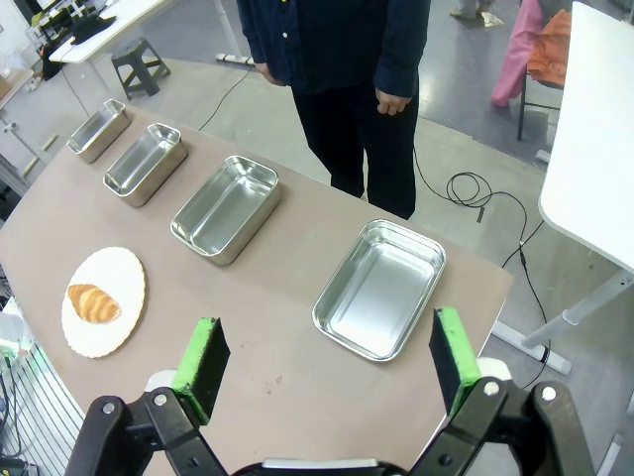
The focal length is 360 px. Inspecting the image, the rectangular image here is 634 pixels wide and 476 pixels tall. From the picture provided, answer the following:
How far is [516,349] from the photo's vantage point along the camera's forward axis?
3.917ft

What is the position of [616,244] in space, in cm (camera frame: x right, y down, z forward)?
(53.0, -0.1, 47.4)

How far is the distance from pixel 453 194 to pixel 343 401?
1.381 metres

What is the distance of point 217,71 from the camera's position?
8.058 feet

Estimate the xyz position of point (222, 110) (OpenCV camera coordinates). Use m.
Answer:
(-0.631, -0.890, 2.200)

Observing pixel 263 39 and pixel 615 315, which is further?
pixel 615 315

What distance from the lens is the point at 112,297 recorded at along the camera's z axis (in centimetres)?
58.4

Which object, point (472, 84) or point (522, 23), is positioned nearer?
point (522, 23)

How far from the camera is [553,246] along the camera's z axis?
1379mm

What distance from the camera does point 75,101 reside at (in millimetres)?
2727

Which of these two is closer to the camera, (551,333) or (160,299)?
(160,299)

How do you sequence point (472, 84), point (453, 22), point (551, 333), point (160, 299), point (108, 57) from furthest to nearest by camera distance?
1. point (108, 57)
2. point (453, 22)
3. point (472, 84)
4. point (551, 333)
5. point (160, 299)

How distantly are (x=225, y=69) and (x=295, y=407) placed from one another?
261.6 cm

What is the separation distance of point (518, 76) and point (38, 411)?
2.417 meters

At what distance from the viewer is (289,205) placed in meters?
0.613

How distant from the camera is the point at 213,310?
546mm

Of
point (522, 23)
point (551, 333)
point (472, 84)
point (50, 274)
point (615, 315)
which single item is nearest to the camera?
point (50, 274)

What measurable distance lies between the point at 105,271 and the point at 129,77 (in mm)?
2734

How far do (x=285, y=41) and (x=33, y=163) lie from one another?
9.506 feet

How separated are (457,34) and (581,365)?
7.790ft

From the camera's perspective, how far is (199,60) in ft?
8.548

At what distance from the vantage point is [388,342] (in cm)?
48.1

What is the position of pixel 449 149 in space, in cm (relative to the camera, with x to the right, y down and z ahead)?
(68.8, -50.0, 173.8)
